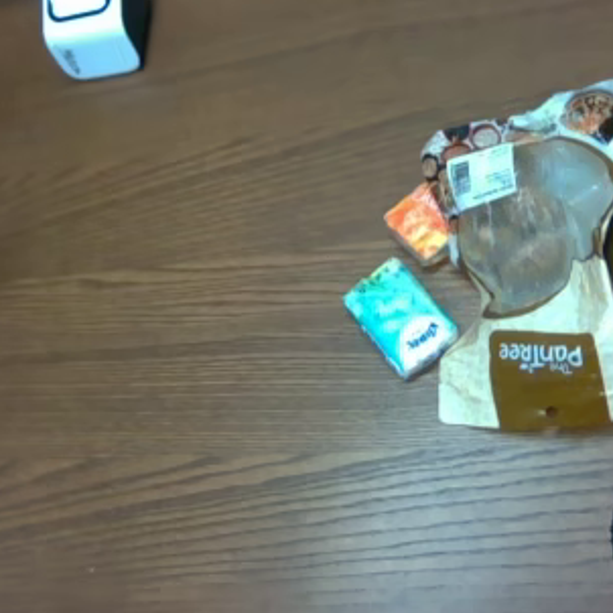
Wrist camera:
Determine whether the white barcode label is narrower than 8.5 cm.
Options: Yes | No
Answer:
Yes
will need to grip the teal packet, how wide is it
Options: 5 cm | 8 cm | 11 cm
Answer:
5 cm
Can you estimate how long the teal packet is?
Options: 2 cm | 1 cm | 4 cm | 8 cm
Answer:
8 cm
